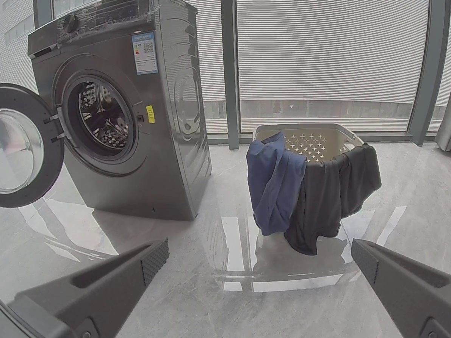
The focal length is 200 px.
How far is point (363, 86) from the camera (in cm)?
131.6
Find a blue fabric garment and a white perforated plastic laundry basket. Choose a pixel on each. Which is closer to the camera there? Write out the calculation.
Blue fabric garment: pixel (272, 182), depth ~ 54.9 cm
White perforated plastic laundry basket: pixel (335, 131), depth ~ 80.7 cm
Compare the depths: 54.9 < 80.7
Closer to the camera: blue fabric garment
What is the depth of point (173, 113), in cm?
58.4
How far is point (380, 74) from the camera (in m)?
1.269
